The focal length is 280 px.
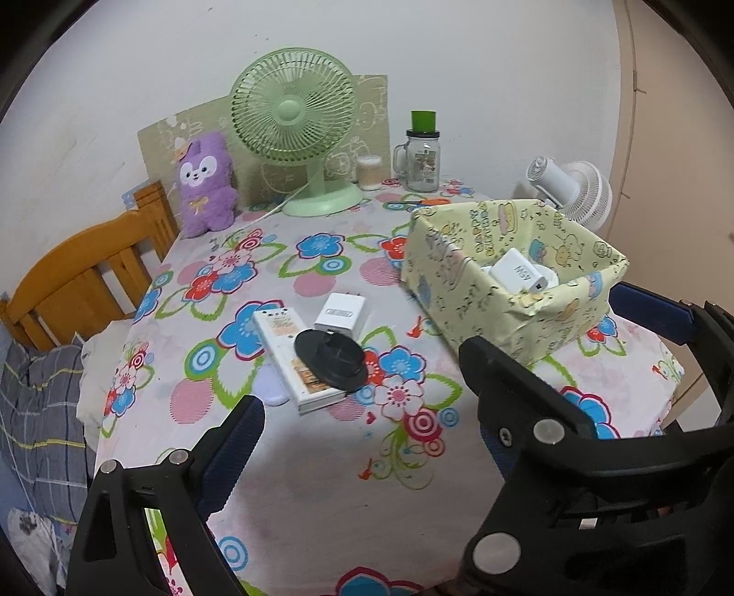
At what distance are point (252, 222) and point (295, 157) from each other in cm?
17.6

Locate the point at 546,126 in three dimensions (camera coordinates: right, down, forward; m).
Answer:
(0.584, -0.642, 0.629)

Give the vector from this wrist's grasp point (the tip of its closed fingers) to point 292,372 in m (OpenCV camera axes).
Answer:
(-0.060, 0.006, 0.083)

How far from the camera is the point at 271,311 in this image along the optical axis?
276mm

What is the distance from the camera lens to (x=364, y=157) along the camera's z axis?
56.5cm

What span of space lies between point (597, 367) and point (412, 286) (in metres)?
0.23

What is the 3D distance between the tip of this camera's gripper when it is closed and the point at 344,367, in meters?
0.09

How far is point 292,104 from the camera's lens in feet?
1.04

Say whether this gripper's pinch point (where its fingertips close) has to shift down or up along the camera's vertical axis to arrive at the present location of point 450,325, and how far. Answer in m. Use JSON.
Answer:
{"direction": "up", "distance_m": 0.031}

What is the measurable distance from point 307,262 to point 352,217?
0.15m

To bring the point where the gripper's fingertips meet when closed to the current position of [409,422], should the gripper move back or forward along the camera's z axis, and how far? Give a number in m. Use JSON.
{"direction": "forward", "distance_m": 0.080}

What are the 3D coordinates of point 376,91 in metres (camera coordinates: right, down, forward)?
(0.014, -0.535, 0.499)

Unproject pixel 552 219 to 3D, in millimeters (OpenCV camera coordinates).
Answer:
(226, -126, 281)

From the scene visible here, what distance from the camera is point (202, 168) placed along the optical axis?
0.44 m

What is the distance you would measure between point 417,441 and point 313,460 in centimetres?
8.0

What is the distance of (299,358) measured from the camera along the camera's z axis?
227 mm

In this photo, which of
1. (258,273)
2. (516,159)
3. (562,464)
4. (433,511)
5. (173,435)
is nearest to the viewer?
(562,464)

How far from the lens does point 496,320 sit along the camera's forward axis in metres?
0.18

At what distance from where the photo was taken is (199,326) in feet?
0.99

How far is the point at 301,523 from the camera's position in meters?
0.15

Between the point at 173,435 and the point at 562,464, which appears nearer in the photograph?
the point at 562,464

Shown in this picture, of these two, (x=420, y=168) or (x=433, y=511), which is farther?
(x=420, y=168)

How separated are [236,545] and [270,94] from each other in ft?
1.75

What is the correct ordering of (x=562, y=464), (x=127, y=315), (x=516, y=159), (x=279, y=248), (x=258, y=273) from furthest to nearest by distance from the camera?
(x=516, y=159)
(x=127, y=315)
(x=279, y=248)
(x=258, y=273)
(x=562, y=464)

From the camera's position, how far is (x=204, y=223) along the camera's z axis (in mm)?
488

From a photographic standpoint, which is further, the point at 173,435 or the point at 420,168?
the point at 420,168

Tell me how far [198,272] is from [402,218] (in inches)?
14.17
